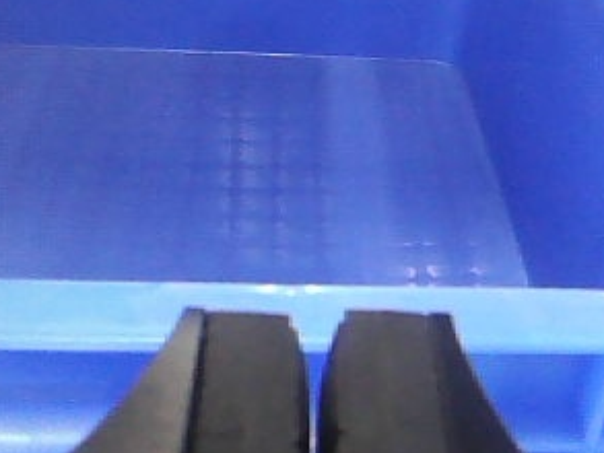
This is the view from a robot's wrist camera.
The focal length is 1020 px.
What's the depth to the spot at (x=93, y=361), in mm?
180
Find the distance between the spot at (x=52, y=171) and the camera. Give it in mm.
471
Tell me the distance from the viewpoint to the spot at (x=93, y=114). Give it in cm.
51.8
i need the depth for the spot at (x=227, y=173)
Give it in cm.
48.1
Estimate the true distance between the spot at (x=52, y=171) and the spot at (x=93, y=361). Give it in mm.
306
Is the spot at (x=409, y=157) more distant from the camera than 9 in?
Yes
